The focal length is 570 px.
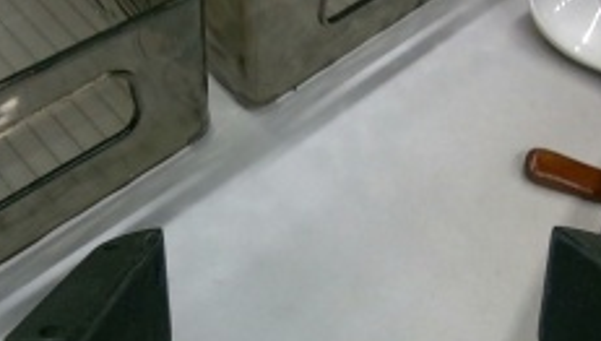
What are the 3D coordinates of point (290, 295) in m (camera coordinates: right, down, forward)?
(-0.004, 0.047, 0.208)

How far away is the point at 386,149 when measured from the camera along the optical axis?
0.812ft

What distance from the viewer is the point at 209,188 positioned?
22.9cm

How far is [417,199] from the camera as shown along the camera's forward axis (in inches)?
9.26

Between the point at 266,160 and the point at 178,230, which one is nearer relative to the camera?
the point at 178,230

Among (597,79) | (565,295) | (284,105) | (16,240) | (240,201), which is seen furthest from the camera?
(597,79)

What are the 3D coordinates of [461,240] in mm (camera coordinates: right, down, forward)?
(66, 29, 226)

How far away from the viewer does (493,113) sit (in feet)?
0.868

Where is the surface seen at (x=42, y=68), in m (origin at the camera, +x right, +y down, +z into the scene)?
(-0.069, -0.027, 0.156)

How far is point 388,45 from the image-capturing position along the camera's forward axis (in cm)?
28.1

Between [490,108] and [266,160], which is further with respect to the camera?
[490,108]

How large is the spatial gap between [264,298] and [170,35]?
0.096m

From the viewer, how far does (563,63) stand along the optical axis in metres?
0.287

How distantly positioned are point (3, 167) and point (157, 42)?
0.091 metres

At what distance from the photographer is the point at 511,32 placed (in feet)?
0.968

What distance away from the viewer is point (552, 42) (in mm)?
285

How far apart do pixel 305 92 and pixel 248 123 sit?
0.103 feet

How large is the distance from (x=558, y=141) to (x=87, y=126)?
20.8 centimetres

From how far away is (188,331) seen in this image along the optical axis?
19.7cm

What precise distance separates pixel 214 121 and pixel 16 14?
0.352 ft

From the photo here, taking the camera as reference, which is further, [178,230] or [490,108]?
[490,108]

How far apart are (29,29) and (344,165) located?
0.155 m

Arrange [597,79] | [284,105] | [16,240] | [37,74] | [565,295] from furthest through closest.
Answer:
[597,79] → [284,105] → [16,240] → [37,74] → [565,295]
